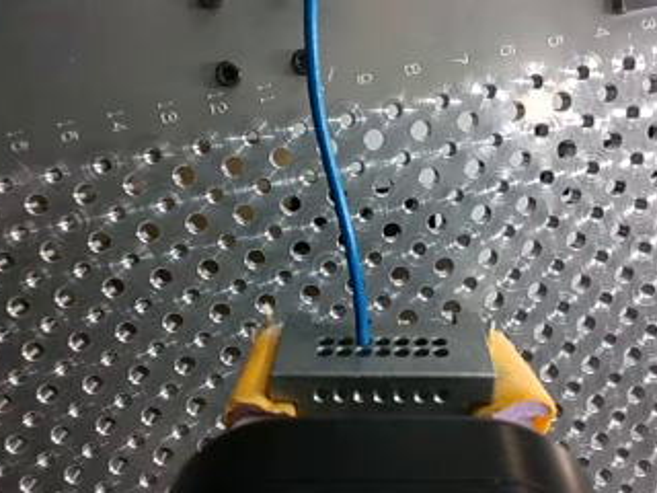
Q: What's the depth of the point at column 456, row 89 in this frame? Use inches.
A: It's roughly 10.0 in from the lens.
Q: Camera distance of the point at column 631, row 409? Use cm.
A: It's 28.4 cm away.
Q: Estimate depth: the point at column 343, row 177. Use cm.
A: It's 26.1 cm away.
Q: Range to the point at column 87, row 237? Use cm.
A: Roughly 26.5 cm from the viewpoint.
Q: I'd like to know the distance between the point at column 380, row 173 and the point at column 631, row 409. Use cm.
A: Around 16.5 cm, point to point.
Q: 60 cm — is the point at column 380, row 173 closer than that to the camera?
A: yes
